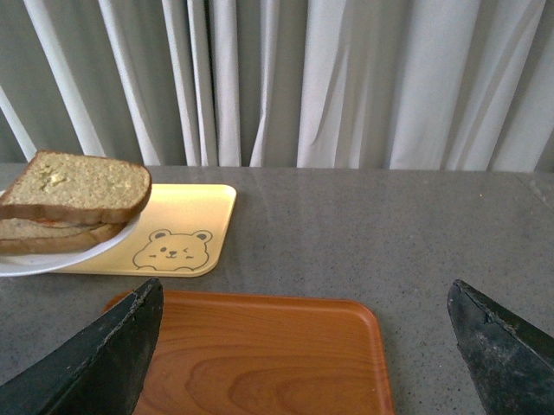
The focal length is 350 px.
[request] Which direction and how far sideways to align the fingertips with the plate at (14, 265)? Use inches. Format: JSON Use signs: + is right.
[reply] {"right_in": -11.3}
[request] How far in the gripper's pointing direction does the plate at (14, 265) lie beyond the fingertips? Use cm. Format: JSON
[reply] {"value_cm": 20.6}
